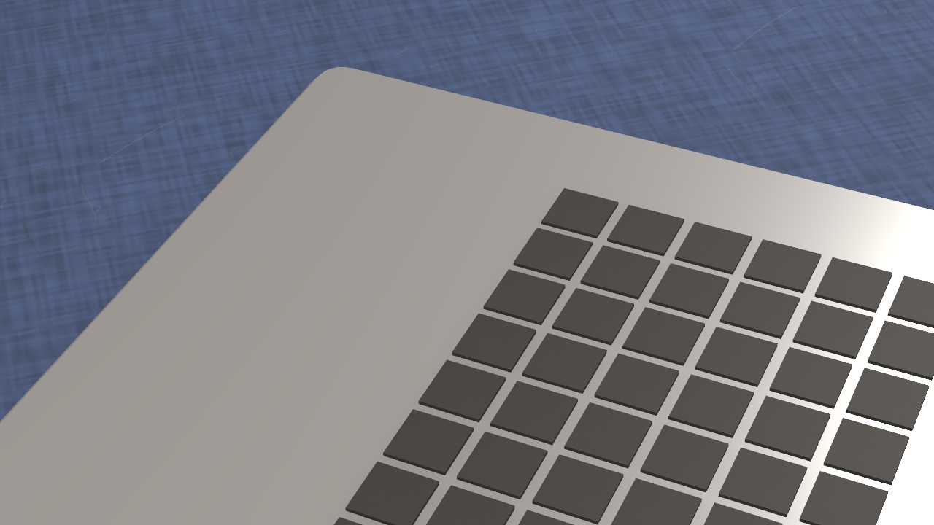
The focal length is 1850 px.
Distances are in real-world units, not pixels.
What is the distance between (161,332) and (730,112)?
0.627 feet

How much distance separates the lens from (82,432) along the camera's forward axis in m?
0.44

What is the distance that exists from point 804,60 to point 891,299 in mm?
129

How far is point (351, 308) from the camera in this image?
47.5cm

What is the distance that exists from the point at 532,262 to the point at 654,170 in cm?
5.4

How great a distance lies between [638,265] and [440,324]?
0.183ft

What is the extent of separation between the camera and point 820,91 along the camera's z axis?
1.857 ft

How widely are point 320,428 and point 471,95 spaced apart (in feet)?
0.53

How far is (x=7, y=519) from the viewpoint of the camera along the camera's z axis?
16.57 inches

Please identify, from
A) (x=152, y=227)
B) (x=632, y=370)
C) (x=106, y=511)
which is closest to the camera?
(x=106, y=511)

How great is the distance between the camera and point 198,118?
562 millimetres

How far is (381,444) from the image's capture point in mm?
437

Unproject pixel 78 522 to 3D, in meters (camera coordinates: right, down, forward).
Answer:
(-0.088, 0.059, 0.420)

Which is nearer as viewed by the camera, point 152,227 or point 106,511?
point 106,511

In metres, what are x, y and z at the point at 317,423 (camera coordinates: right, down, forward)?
(-0.036, 0.039, 0.443)

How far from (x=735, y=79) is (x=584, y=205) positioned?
0.09 metres

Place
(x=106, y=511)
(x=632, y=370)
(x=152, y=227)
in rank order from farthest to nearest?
(x=152, y=227), (x=632, y=370), (x=106, y=511)

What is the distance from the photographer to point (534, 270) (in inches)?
19.06

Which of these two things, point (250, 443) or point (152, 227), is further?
point (152, 227)

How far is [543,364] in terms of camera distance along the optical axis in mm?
455

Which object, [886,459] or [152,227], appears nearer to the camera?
[886,459]

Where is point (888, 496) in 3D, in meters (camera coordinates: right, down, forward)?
(0.096, 0.053, 0.420)

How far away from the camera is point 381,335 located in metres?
0.47
